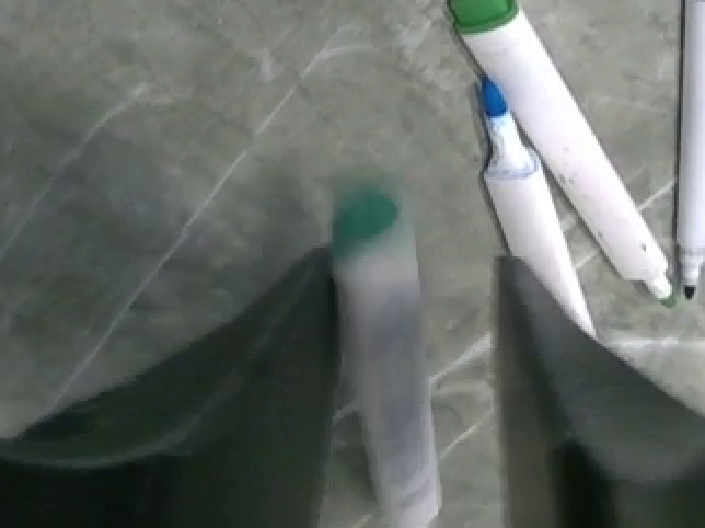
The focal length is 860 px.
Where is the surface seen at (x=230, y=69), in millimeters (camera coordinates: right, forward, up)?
(-20, 144, 33)

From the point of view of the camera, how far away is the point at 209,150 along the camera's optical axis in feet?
0.484

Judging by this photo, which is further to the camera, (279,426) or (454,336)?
(454,336)

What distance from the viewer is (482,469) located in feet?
0.703

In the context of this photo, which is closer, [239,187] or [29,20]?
[29,20]

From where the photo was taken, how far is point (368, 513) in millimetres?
198

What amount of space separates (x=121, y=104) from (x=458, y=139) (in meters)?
0.069

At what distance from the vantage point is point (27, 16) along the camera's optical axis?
12.6 centimetres

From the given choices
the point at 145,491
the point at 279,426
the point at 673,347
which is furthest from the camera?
the point at 673,347

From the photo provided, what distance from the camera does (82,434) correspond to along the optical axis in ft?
0.250

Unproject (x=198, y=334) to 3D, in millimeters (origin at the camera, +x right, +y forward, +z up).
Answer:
(-27, 159, -12)

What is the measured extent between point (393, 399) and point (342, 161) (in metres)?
0.046

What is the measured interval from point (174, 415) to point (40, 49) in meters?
0.071

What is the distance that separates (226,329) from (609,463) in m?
0.059

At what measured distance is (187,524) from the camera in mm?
74

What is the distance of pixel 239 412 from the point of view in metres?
0.089

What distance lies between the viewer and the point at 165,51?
138 mm

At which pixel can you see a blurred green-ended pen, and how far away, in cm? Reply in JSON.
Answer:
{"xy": [390, 406], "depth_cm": 16.6}
